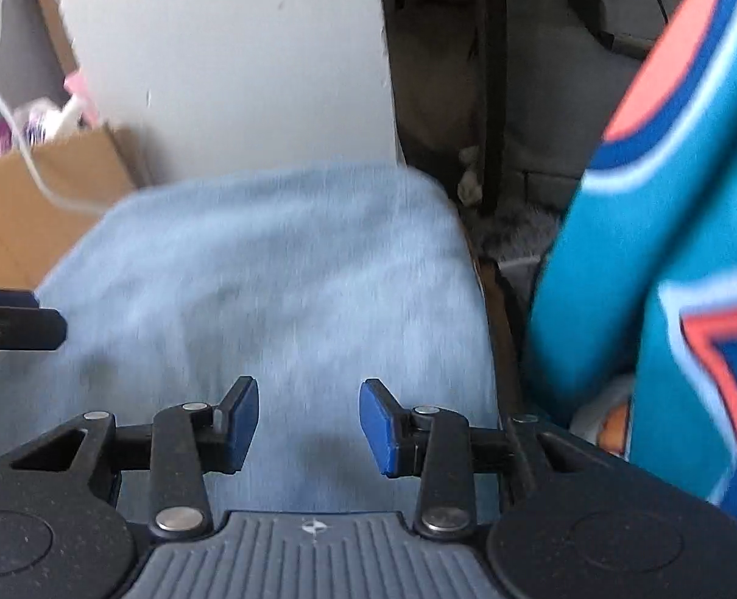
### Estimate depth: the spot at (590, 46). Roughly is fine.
approximately 37 centimetres

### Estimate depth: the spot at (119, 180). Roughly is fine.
approximately 30 centimetres

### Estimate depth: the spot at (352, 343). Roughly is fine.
approximately 19 centimetres

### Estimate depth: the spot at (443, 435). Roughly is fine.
approximately 8 centimetres

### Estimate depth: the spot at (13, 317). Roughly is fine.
approximately 14 centimetres

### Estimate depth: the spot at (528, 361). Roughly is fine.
approximately 23 centimetres

